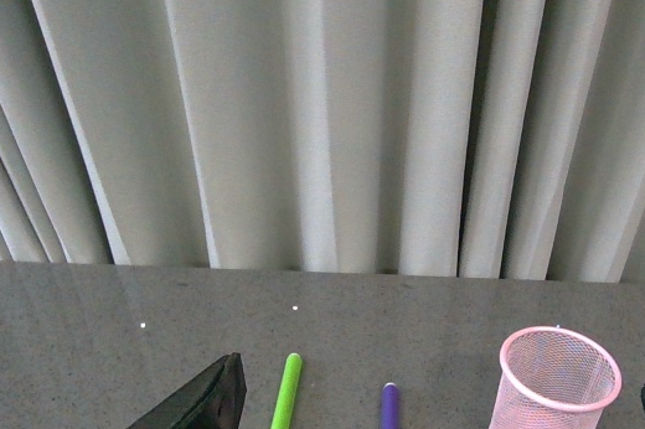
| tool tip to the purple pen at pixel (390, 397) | 0.372 m |
